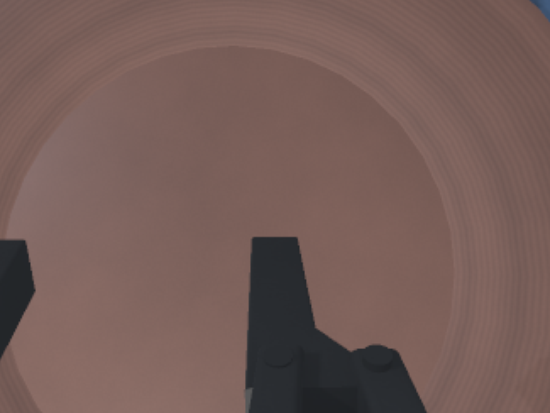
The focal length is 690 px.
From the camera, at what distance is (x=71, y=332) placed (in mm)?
232

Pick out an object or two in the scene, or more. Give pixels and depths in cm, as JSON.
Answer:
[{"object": "plate", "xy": [148, 205], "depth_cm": 23.5}]

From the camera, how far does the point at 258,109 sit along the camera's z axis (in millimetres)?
236

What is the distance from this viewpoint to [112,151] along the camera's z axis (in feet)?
0.78

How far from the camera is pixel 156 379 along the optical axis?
22.8cm

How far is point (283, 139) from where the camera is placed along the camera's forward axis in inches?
9.23

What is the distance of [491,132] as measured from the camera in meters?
0.22

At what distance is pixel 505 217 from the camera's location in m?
0.22

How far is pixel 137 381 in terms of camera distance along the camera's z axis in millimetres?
229
